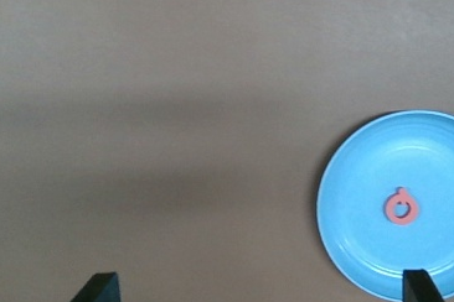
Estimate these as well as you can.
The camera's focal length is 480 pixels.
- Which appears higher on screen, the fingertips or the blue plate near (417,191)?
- In the picture, the blue plate near (417,191) appears higher than the fingertips.
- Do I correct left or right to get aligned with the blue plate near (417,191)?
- The lateral correction needed for the blue plate near (417,191) is to the right.
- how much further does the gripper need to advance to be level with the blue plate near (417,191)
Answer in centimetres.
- Projected onto the approach axis, the distance from the fingertips to the blue plate near (417,191) comes to 32.2 centimetres.
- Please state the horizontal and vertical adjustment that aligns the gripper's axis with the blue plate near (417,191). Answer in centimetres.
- The alignment correction needed for the blue plate near (417,191) in the gripper's frame is 14.1 centimetres right and 6.8 centimetres down.
